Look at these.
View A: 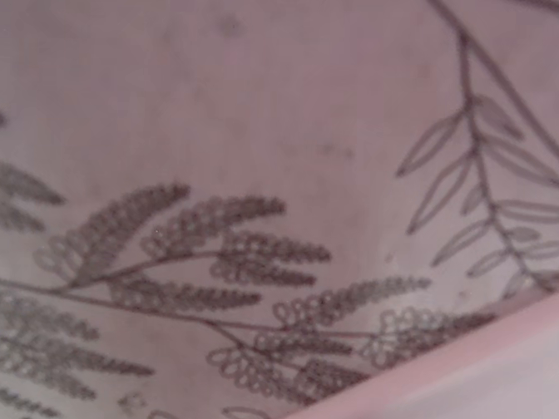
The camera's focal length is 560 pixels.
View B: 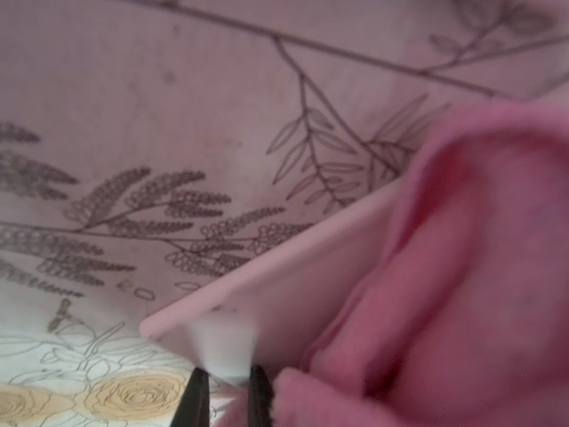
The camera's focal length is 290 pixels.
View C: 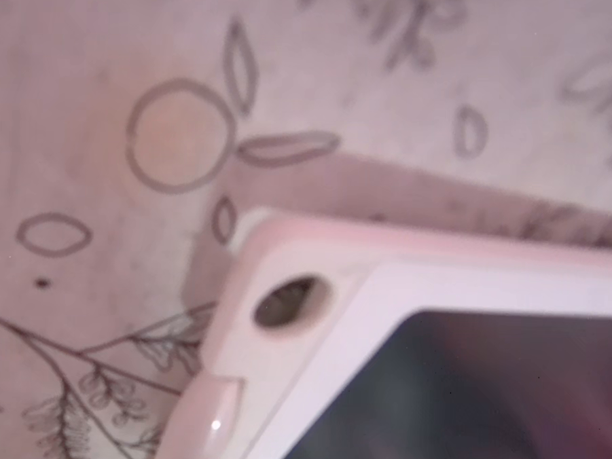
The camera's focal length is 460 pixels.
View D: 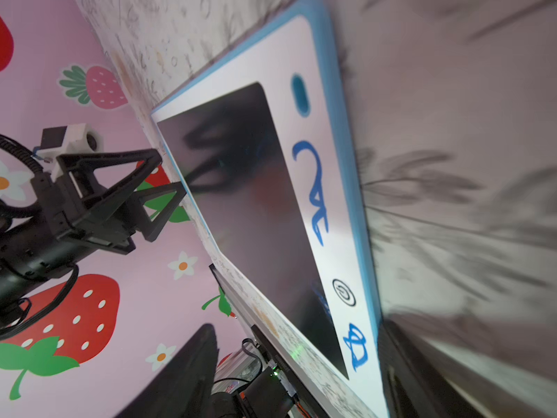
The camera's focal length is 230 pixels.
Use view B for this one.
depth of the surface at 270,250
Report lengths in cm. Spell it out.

seven centimetres

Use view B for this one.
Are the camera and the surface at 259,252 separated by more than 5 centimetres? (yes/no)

yes

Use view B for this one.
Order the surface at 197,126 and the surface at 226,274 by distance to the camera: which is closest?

the surface at 197,126

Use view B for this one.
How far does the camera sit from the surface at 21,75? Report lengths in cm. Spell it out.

three centimetres

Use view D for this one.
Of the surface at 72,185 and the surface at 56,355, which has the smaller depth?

the surface at 72,185

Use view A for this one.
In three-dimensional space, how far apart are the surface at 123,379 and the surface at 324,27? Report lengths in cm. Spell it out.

four centimetres

